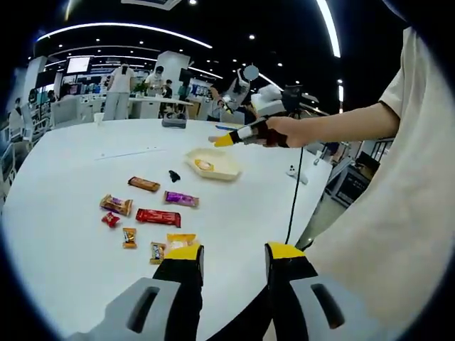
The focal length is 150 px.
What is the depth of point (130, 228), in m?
0.225
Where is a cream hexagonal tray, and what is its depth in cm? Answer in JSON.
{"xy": [225, 163], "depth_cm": 60.6}
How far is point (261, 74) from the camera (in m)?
4.707
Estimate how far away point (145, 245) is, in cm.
21.7
